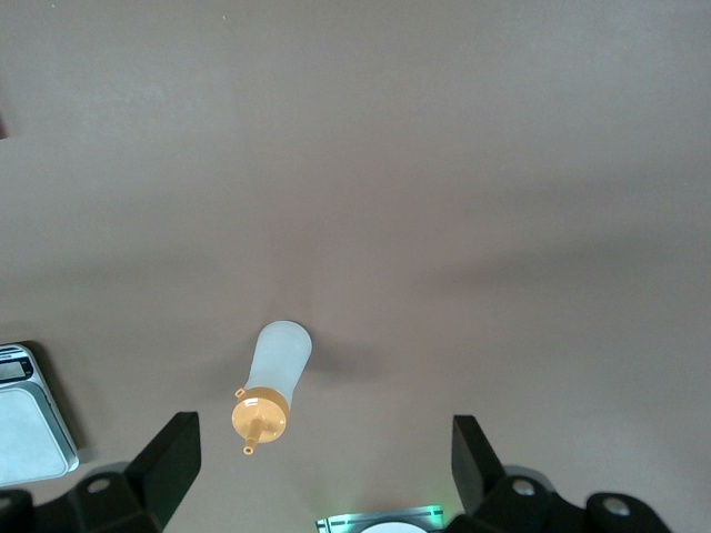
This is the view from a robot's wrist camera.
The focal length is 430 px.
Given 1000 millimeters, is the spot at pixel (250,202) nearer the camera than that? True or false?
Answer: True
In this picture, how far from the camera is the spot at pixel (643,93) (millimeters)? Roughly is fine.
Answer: 471
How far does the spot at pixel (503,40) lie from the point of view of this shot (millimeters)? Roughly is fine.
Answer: 453
